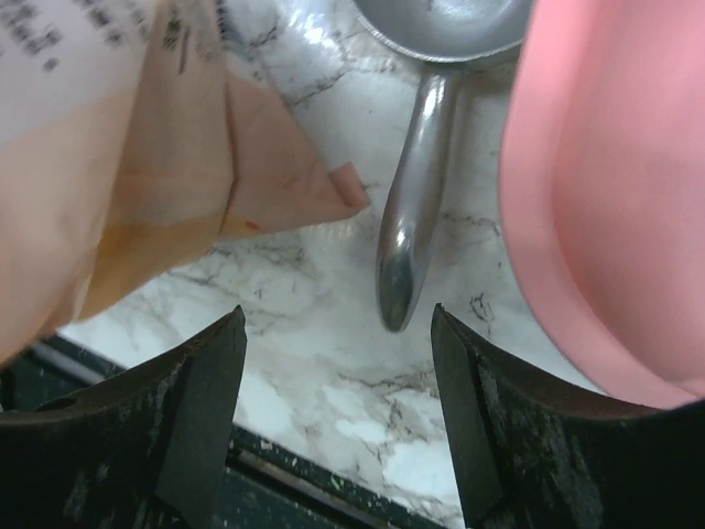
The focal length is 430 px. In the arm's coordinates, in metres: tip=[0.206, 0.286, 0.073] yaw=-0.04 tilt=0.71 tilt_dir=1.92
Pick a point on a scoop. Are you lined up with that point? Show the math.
Scoop: pixel (458, 38)
Going straight down, the gripper lands at: (380, 281)
Error right in the picture ~ 0.032 m
Error up in the picture ~ 0.101 m
Picture right, in the arm's axes = (cos(yaw), sin(yaw)) = (cos(-0.04), sin(-0.04)) = (0.999, -0.040)
Picture up, in the arm's axes = (-sin(yaw), cos(yaw)) = (0.040, 0.999)
Move = error right * picture right + error up * picture up = 0.032 * (0.999, -0.040) + 0.101 * (0.040, 0.999) = (0.036, 0.100) m
Goal = tip + move = (0.206, 0.286) + (0.036, 0.100) = (0.242, 0.386) m
Length of the move = sqrt(0.036**2 + 0.100**2) = 0.106 m
Lined up (within 0.02 m)? 0.106 >= 0.02, so no
